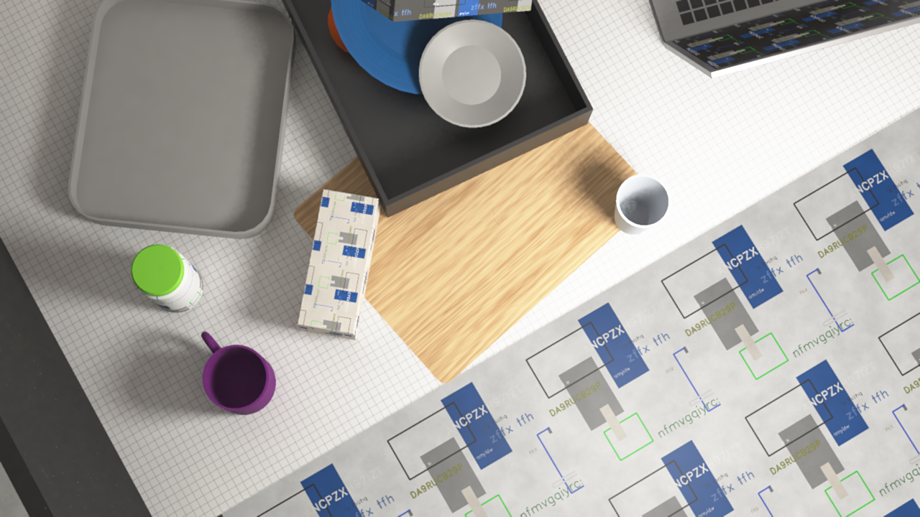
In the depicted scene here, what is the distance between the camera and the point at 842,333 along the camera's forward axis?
2524mm

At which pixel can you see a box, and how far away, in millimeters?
(339, 264), 1823 millimeters

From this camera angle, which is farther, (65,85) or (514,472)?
(514,472)

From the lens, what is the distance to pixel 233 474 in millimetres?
1846

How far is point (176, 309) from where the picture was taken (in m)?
1.85

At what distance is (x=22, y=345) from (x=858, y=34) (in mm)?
1078

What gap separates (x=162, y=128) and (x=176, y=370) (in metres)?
0.33

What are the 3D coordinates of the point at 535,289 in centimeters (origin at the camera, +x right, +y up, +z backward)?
(10.0, -4.1, -189.6)

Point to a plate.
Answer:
(472, 73)

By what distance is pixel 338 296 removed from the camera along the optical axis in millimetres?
1816

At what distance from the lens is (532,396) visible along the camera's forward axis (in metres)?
2.49

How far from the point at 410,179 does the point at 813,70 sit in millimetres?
573

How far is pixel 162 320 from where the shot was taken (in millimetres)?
1878

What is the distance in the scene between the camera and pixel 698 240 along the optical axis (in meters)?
2.55

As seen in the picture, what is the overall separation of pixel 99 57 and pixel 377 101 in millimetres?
382

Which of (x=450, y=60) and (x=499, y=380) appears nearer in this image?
(x=450, y=60)

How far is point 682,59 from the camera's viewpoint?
187.3cm

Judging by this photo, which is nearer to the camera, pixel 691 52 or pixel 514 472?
pixel 691 52

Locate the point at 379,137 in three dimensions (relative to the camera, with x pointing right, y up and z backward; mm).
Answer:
(-109, 163, -1923)
